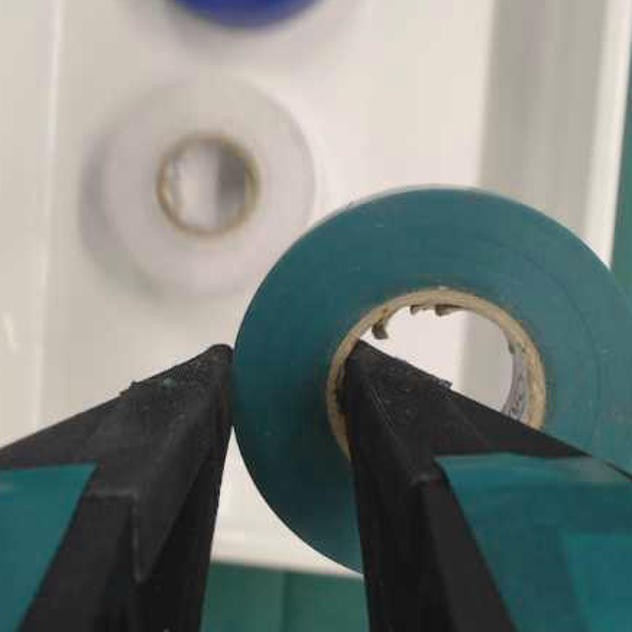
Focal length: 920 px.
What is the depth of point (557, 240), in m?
0.139
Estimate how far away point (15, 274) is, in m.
0.342
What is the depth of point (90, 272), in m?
0.347
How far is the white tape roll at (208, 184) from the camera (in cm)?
31.7
